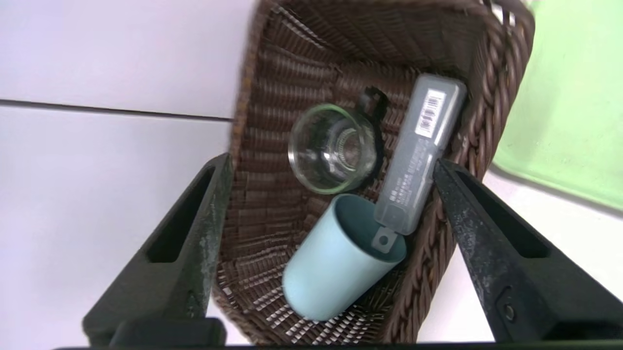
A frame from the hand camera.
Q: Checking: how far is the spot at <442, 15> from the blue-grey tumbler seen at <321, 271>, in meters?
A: About 0.185m, straight-line.
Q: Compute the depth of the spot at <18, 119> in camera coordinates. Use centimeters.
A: Around 17.9cm.
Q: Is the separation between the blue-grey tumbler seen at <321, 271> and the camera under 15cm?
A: no
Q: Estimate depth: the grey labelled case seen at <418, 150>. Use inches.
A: Its depth is about 8.2in.
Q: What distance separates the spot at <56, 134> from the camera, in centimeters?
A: I'd say 19.3cm.
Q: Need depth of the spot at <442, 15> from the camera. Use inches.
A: Depth: 6.7in.
